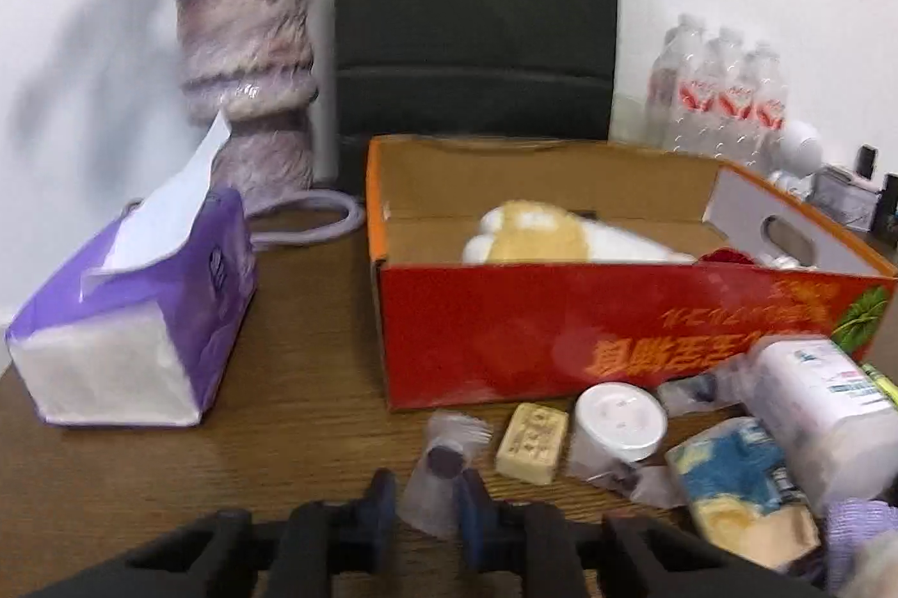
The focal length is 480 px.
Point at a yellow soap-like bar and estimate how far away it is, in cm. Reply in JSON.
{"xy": [532, 444], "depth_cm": 18.3}
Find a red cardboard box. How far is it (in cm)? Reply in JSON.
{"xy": [561, 326], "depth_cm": 18.3}
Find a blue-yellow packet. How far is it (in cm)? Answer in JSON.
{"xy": [746, 492], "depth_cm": 15.0}
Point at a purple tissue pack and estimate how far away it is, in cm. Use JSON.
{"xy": [138, 326], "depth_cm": 16.7}
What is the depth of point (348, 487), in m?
0.18
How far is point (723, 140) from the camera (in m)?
0.47
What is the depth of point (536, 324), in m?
0.18
